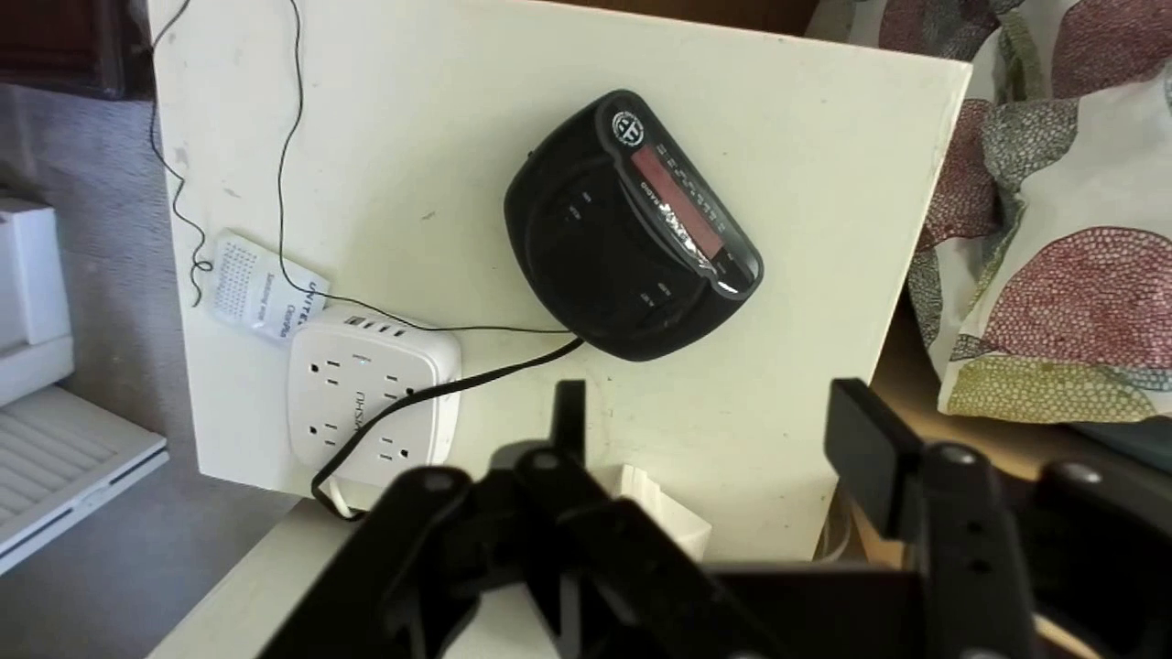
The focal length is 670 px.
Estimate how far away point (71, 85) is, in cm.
98.5
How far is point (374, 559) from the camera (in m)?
0.095
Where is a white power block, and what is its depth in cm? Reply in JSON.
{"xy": [363, 360], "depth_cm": 40.6}
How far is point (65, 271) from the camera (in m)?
1.294
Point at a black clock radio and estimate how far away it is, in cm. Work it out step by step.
Pixel: (636, 253)
Edges: (545, 139), (697, 338)
Apparent size = sqrt((697 - 545)^2 + (338 - 139)^2) = 250 px
Physical size: about 13.3 cm
Depth = focal length * physical size / apparent size = 670 * 13.3 / 250 = 35.6 cm
